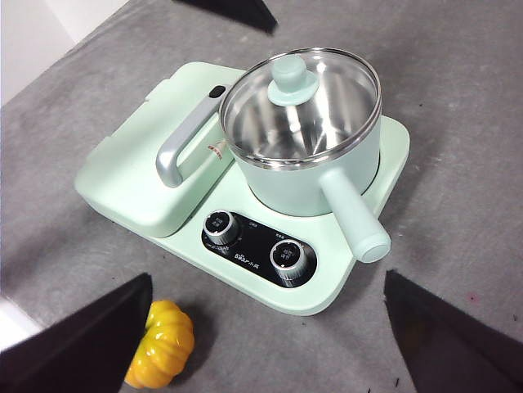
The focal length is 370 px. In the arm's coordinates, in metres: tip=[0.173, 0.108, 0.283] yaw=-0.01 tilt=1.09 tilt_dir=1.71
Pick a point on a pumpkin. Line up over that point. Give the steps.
Pumpkin: at (166, 345)
Going straight down, the gripper lands: below the image
Gap right in the image ~ -0.159 m
Gap up in the image ~ 0.058 m
Image right, in the arm's axes = (cos(yaw), sin(yaw)) = (cos(-0.01), sin(-0.01)) = (1.000, -0.010)
Image up, in the arm's axes = (-sin(yaw), cos(yaw)) = (0.010, 1.000)
Move = gap right * image right + gap up * image up = -0.159 * (1.000, -0.010) + 0.058 * (0.010, 1.000) = (-0.158, 0.060) m
New position = tip + move = (0.173, 0.108) + (-0.158, 0.060) = (0.015, 0.168) m
Distance to move = sqrt((-0.158)**2 + 0.060**2) = 0.169 m
Lined up already (within 0.02 m)? 0.169 >= 0.02, so no
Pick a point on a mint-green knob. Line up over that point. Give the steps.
Mint-green knob: at (292, 86)
Going straight down, the gripper lands: below the image
Gap right in the image ~ -0.001 m
Gap up in the image ~ 0.230 m
Image right, in the arm's axes = (cos(yaw), sin(yaw)) = (cos(-0.01), sin(-0.01)) = (1.000, -0.010)
Image up, in the arm's axes = (-sin(yaw), cos(yaw)) = (0.010, 1.000)
Move = gap right * image right + gap up * image up = -0.001 * (1.000, -0.010) + 0.230 * (0.010, 1.000) = (0.001, 0.230) m
New position = tip + move = (0.173, 0.108) + (0.001, 0.230) = (0.174, 0.338) m
Distance to move = sqrt(0.001**2 + 0.230**2) = 0.230 m
Lined up already (within 0.02 m)? 0.230 >= 0.02, so no
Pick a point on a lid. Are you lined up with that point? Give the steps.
Lid: at (304, 106)
Going straight down, the gripper lands: below the image
Gap right in the image ~ 0.005 m
Gap up in the image ~ 0.232 m
Image right, in the arm's axes = (cos(yaw), sin(yaw)) = (cos(-0.01), sin(-0.01)) = (1.000, -0.010)
Image up, in the arm's axes = (-sin(yaw), cos(yaw)) = (0.010, 1.000)
Move = gap right * image right + gap up * image up = 0.005 * (1.000, -0.010) + 0.232 * (0.010, 1.000) = (0.007, 0.232) m
New position = tip + move = (0.173, 0.108) + (0.007, 0.232) = (0.180, 0.340) m
Distance to move = sqrt(0.007**2 + 0.232**2) = 0.232 m
Lined up (within 0.02 m)? 0.232 >= 0.02, so no
